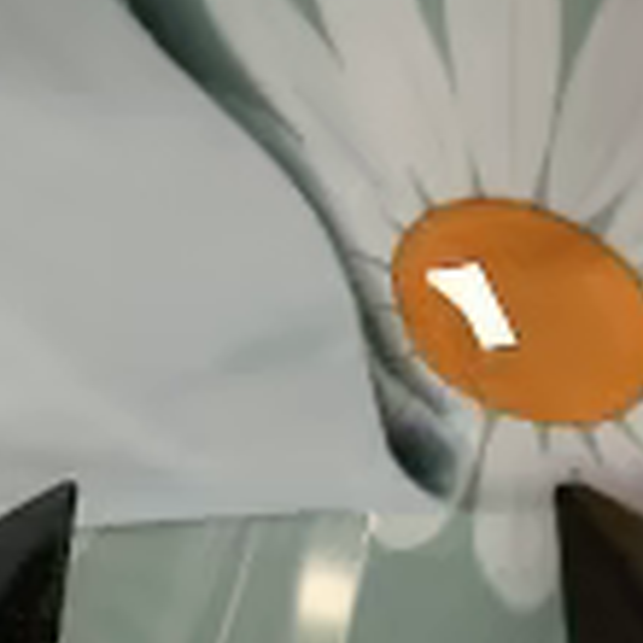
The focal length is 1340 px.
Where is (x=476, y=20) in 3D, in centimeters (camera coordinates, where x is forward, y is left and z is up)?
(16.4, -1.9, 3.7)

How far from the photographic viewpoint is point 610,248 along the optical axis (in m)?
0.176

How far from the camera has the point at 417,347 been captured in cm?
20.4

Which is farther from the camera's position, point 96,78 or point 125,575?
point 125,575

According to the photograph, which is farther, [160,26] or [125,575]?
[125,575]

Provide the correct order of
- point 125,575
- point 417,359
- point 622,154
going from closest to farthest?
point 622,154 → point 417,359 → point 125,575

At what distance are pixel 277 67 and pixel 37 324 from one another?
0.085 meters

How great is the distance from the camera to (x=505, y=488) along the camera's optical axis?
21.5cm

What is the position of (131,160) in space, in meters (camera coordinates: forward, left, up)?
(0.207, 0.030, 0.025)

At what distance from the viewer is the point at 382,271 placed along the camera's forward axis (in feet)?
0.647

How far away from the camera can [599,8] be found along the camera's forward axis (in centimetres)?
15.5

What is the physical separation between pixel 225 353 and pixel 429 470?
0.129 ft

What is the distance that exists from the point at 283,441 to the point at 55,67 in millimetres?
75

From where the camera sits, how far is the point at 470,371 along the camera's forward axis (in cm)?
20.2

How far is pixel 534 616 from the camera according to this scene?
0.232 meters

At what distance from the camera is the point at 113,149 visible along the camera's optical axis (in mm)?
207

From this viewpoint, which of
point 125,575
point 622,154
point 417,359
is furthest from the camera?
point 125,575

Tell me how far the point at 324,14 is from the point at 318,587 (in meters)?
0.124

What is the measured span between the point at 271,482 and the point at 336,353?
39mm

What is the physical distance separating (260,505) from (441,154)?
9.3 centimetres

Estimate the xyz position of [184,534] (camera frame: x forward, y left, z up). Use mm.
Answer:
(269, 27, -43)

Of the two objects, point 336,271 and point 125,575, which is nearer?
point 336,271

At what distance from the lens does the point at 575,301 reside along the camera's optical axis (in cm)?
18.4
